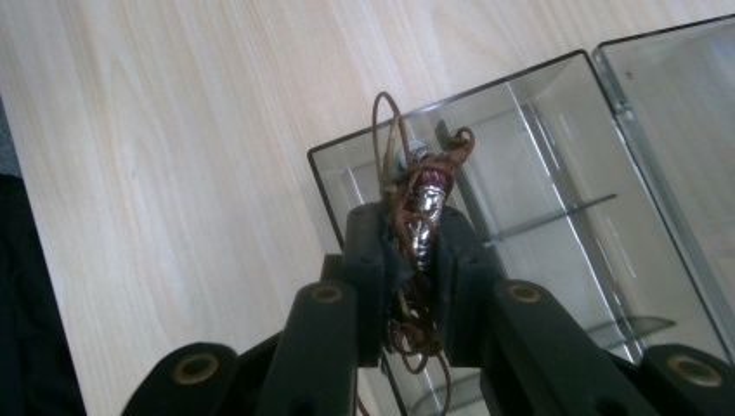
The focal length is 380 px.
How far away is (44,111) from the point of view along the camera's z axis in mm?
209

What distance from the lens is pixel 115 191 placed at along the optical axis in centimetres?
20.2

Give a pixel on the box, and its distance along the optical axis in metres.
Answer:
(520, 130), 0.198 metres

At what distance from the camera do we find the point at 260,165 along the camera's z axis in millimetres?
200

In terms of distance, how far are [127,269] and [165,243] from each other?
24 mm

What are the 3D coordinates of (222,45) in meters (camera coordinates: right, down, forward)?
(-0.080, -0.090, 0.209)

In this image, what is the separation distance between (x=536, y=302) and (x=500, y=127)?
148 mm

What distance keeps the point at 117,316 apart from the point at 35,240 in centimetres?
18.0

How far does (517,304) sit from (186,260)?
176 millimetres

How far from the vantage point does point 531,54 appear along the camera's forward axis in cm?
20.2

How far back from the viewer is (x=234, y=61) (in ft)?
0.68

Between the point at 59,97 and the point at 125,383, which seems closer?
the point at 125,383

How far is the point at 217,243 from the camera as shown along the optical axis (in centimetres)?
19.6

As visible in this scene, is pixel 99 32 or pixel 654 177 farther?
pixel 99 32

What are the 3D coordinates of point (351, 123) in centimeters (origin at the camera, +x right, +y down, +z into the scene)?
(-0.8, -4.5, 20.2)

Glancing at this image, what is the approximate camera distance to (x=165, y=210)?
0.20 m

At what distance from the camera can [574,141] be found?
0.20 metres

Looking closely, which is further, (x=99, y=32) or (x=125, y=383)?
(x=99, y=32)
